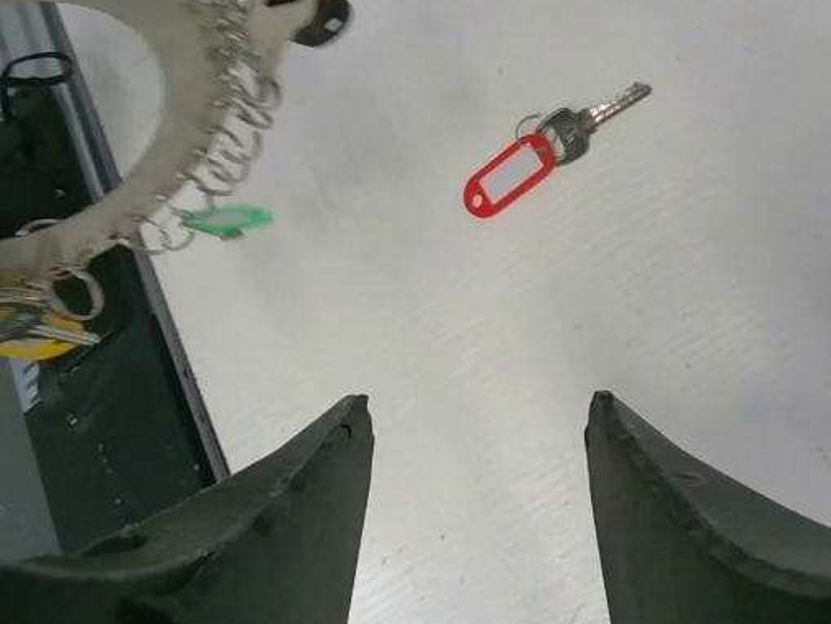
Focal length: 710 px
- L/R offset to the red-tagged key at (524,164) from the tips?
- Just about 2.0 cm right.
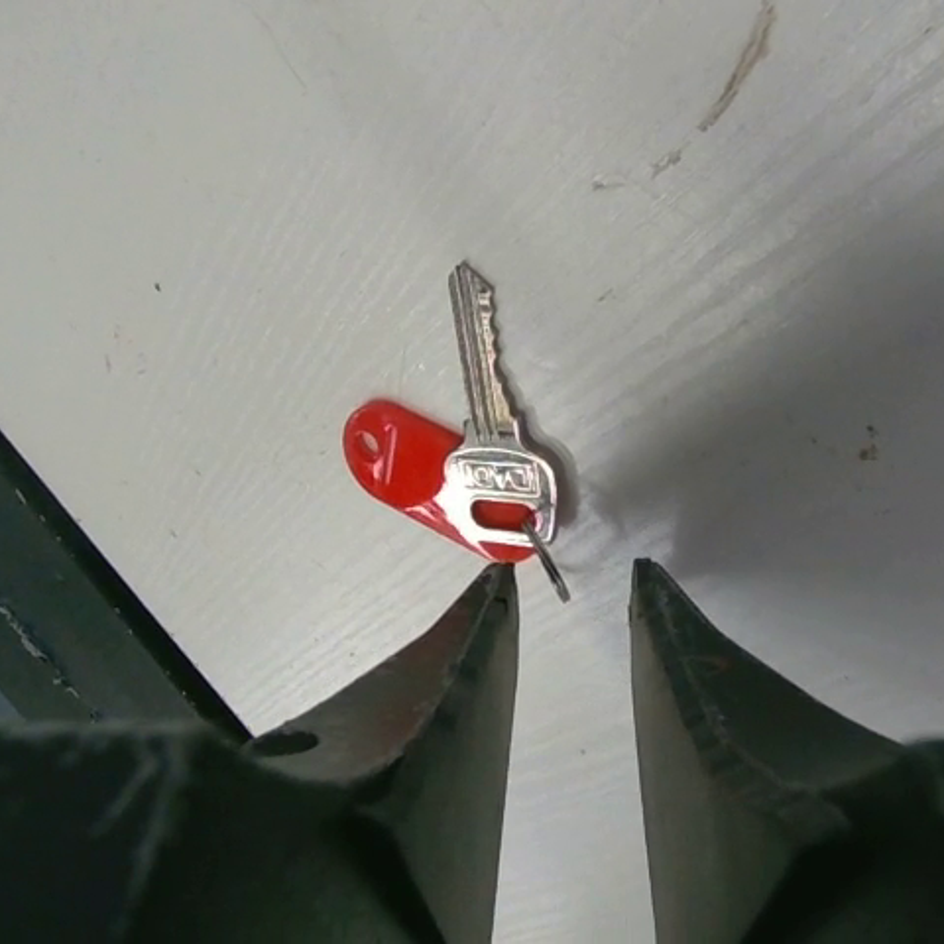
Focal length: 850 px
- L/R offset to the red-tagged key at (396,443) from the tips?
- Just about 3.6 cm left.
